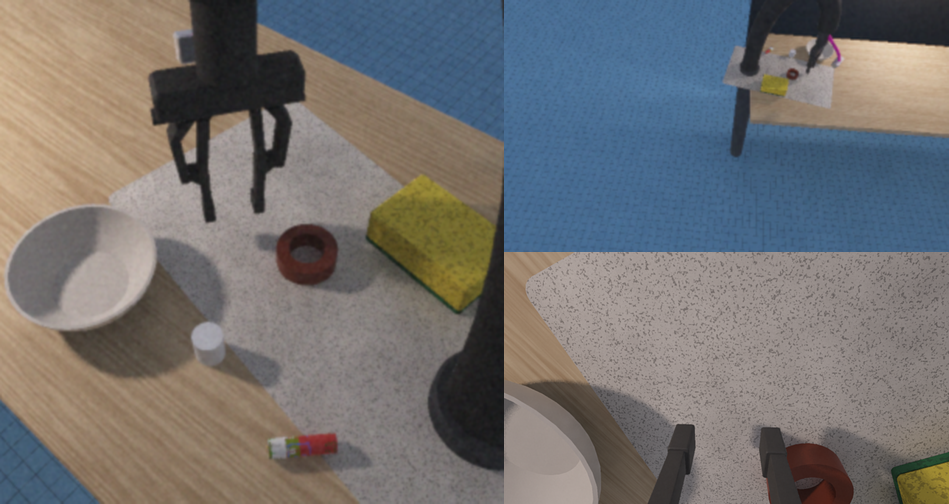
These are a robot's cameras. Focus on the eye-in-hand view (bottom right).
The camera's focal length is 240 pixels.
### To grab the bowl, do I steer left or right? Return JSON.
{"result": "left"}

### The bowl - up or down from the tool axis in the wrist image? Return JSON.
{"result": "down"}

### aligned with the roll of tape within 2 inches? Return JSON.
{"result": false}

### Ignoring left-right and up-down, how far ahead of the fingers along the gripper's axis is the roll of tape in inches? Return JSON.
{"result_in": 0.3}

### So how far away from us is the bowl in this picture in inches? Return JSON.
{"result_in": 6.7}

